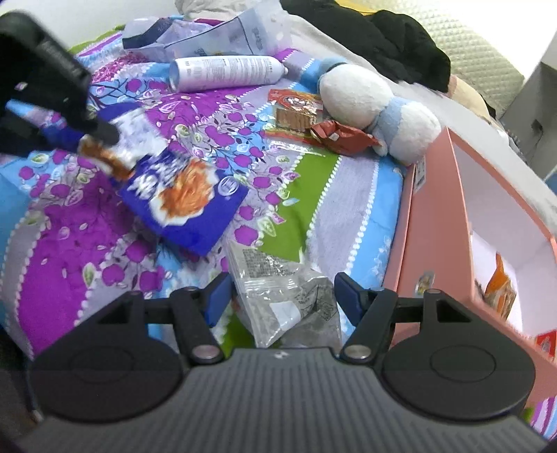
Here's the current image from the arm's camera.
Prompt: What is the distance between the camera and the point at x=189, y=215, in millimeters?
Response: roughly 182 millimetres

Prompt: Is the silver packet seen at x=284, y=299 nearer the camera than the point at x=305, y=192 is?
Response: yes

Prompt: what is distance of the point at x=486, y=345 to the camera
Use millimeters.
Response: roughly 46 millimetres

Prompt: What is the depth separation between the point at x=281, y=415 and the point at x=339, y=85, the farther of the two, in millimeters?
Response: roughly 343 millimetres

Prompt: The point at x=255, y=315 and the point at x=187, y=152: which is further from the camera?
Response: the point at x=187, y=152

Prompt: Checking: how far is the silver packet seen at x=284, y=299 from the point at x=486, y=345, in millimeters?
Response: roughly 100 millimetres

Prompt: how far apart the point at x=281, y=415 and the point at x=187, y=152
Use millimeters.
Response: roughly 265 millimetres

